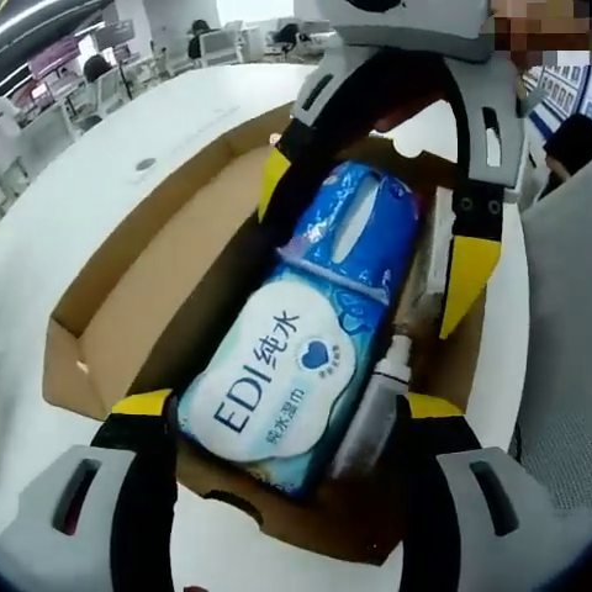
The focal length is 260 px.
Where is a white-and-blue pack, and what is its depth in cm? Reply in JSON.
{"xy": [268, 407], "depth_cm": 12.8}
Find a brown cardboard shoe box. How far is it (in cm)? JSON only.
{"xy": [148, 311], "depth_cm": 16.4}
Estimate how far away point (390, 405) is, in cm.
15.2
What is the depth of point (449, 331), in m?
0.097
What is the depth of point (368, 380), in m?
0.164
